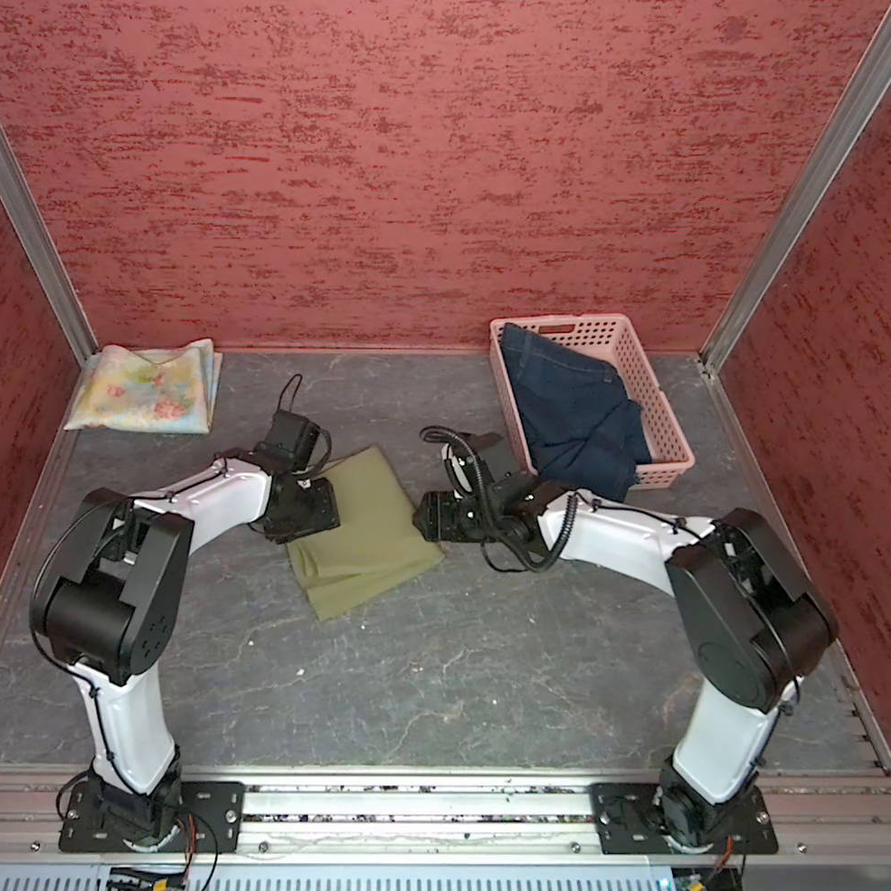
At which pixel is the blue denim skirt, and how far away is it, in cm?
(580, 411), 109.6 cm
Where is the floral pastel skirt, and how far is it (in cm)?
(121, 388), 114.0 cm
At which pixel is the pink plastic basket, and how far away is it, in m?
(670, 453), 1.042 m
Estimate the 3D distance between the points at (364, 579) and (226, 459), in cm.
32.6
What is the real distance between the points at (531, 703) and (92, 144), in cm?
98.8
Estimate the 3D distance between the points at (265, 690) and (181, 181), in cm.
74.6
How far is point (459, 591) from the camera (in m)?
0.94
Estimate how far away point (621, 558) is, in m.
0.61
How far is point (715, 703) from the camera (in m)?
0.57
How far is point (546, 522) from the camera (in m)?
0.68
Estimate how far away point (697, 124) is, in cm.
93.6
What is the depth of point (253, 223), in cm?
105.6
